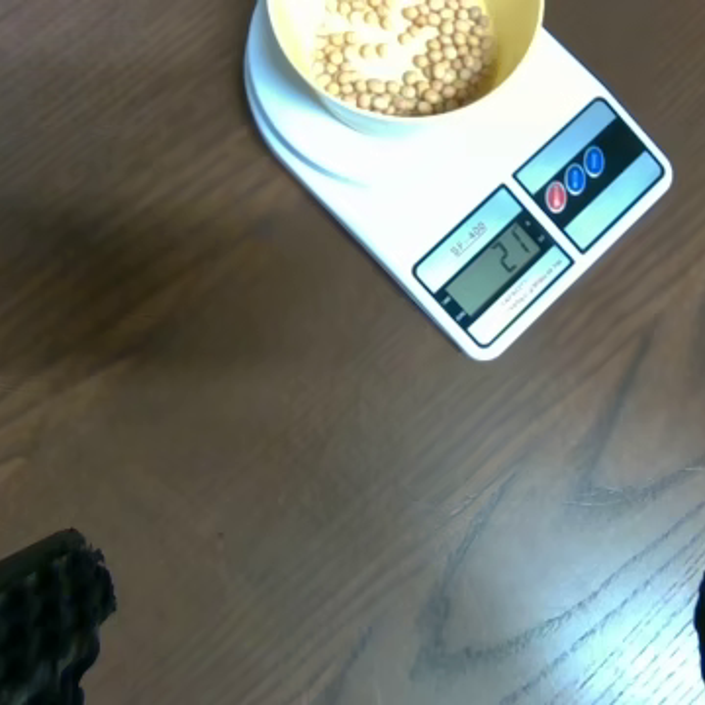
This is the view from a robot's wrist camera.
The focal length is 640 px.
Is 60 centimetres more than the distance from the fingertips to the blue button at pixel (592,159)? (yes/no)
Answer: yes
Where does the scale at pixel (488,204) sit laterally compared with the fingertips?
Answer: right 1.6 inches
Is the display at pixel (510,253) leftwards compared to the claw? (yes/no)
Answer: no
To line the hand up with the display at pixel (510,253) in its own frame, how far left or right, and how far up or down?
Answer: right 2.1 inches, then down 1.0 inches
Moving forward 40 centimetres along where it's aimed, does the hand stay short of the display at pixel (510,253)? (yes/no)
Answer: no
